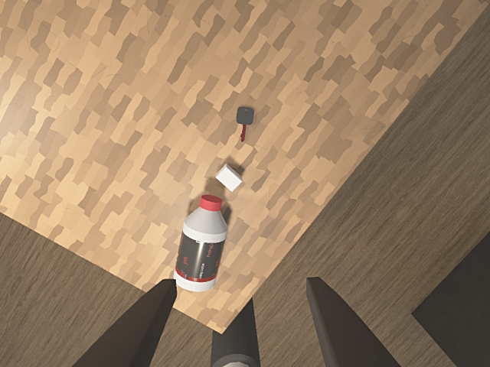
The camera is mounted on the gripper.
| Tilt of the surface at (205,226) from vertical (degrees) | 54 |
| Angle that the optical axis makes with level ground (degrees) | 75 |
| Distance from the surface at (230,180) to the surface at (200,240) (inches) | 3.6 |
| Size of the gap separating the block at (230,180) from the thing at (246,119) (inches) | 1.5 |
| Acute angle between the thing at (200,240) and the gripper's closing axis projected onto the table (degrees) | 75 |
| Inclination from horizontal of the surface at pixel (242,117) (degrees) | 0 |
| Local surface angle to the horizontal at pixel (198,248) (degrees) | 7 |
